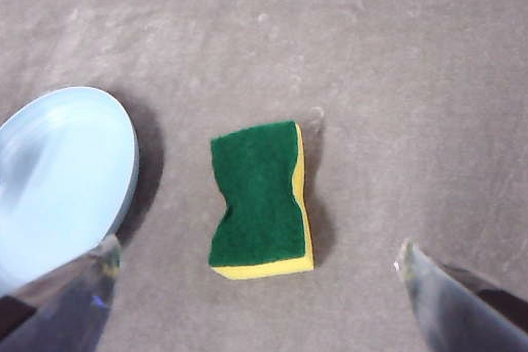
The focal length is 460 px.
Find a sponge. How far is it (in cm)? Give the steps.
Position in the image: (261, 197)
Endpoints: (249, 128), (262, 276)
Size in pixels = sqrt((262 - 249)**2 + (276 - 128)**2) = 149 px
Physical size ~ 10.3 cm
Depth = focal length * physical size / size in pixels = 460 * 10.3 / 149 = 31.8 cm
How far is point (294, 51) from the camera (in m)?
0.40
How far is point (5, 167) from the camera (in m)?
0.45
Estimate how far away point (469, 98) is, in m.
0.32
